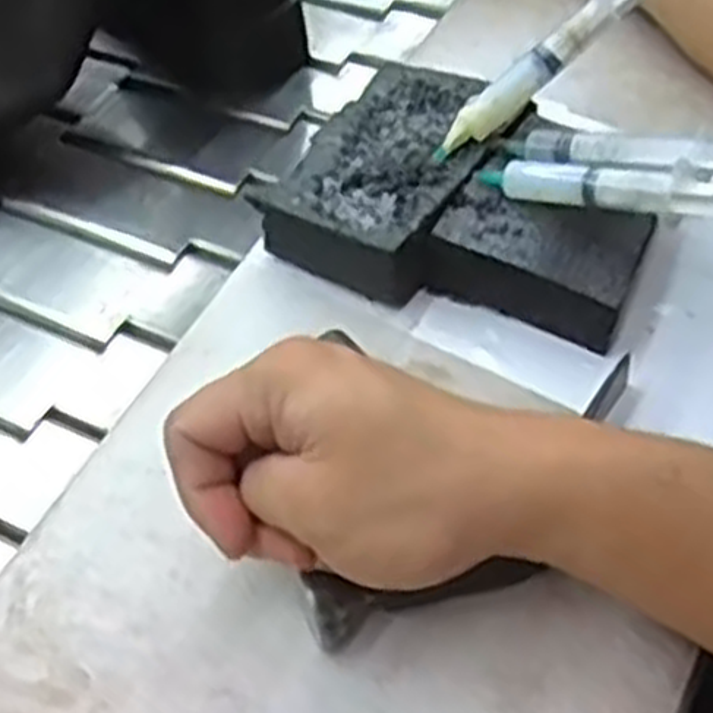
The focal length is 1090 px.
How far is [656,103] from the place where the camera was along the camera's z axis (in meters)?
0.584

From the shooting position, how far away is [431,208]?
48.6cm

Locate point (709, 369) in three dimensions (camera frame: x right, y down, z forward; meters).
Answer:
(0.150, 0.006, 0.467)

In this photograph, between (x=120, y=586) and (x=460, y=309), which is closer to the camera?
(x=120, y=586)

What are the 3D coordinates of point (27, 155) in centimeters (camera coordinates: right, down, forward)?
(-20.3, -12.3, 67.7)

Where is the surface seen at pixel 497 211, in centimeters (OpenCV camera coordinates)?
(6.2, -6.4, 48.8)

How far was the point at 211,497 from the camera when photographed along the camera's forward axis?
363mm

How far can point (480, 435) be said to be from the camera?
1.125 ft

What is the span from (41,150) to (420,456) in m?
0.434

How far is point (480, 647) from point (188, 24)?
43.8 cm

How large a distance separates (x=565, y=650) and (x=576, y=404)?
11.3 cm

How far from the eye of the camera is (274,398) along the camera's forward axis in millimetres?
353

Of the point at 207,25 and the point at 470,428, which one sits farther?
the point at 207,25

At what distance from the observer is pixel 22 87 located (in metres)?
0.631

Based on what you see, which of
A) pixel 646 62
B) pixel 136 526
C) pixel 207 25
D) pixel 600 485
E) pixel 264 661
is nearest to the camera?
pixel 600 485

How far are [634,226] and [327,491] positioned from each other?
0.208m

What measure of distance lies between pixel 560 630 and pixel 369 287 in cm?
18.3

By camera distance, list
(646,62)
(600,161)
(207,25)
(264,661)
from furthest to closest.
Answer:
(207,25) > (646,62) > (600,161) > (264,661)

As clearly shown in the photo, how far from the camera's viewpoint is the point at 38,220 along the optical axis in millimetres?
642

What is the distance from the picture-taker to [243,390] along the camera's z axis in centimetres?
35.8

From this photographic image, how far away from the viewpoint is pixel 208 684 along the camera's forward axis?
38.6 centimetres

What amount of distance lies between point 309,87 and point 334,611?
0.424 m

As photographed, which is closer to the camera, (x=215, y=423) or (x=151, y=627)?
(x=215, y=423)
